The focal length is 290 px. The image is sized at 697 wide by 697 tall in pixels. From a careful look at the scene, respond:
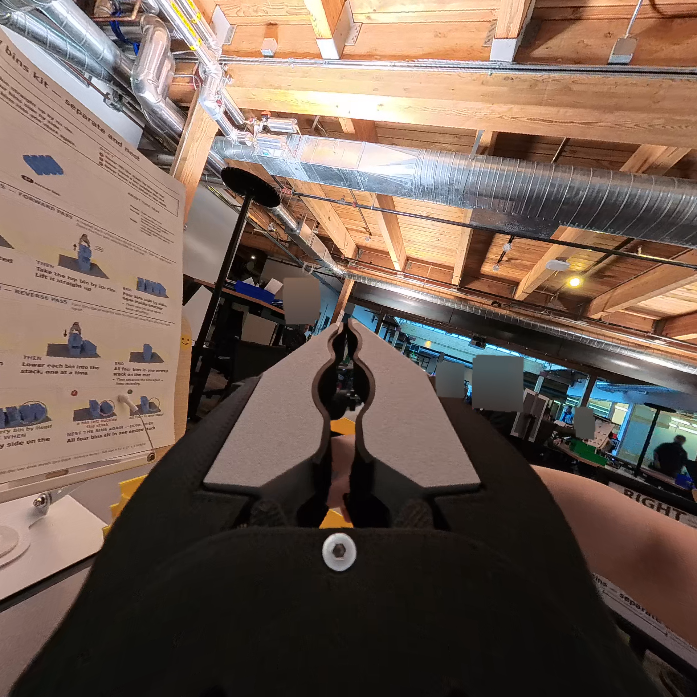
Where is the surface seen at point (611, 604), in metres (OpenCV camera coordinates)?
(0.575, 0.561, 0.639)

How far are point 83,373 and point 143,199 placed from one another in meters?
0.264

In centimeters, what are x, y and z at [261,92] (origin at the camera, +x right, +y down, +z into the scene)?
(-73.8, -217.5, 248.4)

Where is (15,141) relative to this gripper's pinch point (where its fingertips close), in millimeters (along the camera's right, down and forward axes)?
(-335, -195, 142)

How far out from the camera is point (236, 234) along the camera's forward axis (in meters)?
2.010

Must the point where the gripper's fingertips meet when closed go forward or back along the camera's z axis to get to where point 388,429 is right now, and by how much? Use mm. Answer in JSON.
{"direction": "back", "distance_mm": 75}

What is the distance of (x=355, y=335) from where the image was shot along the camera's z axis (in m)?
0.120

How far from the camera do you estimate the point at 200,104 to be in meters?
2.407

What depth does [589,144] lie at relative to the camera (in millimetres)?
2542

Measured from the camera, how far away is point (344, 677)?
0.038 metres

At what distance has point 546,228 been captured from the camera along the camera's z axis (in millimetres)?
2457

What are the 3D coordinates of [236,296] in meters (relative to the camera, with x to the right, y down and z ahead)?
(-0.968, -0.447, 2.528)

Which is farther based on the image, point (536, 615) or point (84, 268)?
point (84, 268)

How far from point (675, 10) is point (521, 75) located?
2.487ft

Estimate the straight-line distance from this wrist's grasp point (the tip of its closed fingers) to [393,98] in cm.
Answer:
267.8

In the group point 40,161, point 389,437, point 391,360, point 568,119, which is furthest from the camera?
point 568,119

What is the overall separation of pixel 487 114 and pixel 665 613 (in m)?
2.588

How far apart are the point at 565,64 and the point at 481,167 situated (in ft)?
2.162

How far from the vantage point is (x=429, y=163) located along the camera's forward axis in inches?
93.25

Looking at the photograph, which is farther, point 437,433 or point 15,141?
point 15,141

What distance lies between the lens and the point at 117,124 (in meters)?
3.156

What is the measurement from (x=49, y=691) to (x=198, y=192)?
5963mm

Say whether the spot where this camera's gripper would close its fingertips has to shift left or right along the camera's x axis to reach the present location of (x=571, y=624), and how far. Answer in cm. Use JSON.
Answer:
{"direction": "right", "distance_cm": 3.3}

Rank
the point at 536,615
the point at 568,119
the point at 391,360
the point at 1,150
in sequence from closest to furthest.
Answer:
the point at 536,615, the point at 391,360, the point at 1,150, the point at 568,119

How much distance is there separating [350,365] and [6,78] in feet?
4.120

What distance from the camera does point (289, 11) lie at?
91.57 inches
